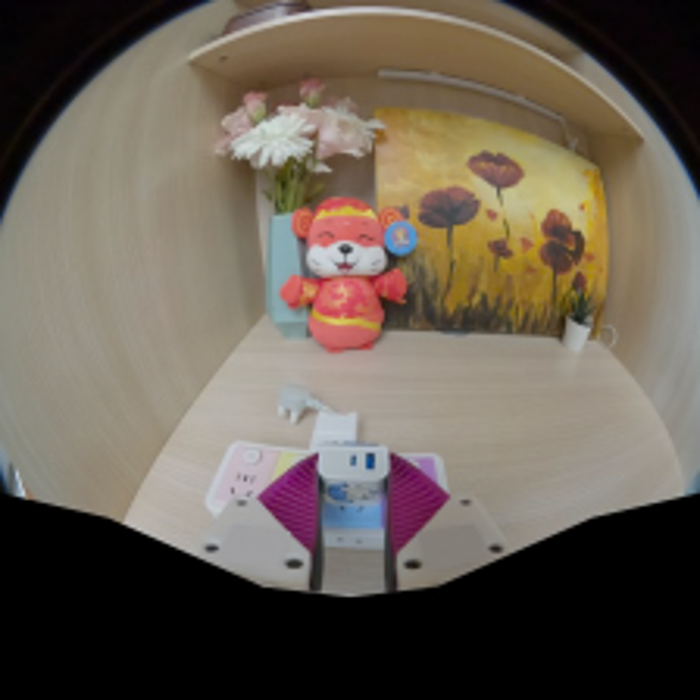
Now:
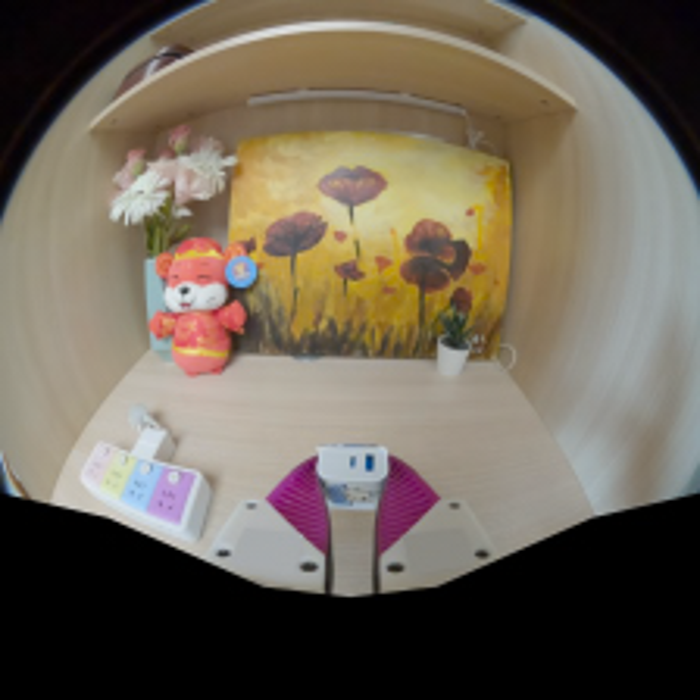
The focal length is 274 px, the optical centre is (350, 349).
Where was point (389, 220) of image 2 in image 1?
[528, 205]
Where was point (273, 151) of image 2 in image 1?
[416, 124]
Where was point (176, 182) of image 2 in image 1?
[321, 132]
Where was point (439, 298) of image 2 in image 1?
[565, 280]
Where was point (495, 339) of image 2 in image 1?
[599, 320]
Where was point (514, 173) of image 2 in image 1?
[604, 178]
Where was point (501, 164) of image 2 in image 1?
[595, 168]
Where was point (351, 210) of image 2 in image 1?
[499, 192]
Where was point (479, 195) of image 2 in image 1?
[585, 193]
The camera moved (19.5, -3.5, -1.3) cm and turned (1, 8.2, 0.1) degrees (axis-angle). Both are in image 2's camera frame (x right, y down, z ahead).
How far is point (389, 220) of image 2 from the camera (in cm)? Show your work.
Same point in image 1: (528, 205)
Lens distortion: too large to triangulate
Depth by eye ≈ 40.7 cm
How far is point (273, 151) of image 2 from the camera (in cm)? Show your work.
Same point in image 1: (416, 124)
Lens distortion: too large to triangulate
Depth by eye ≈ 36.2 cm
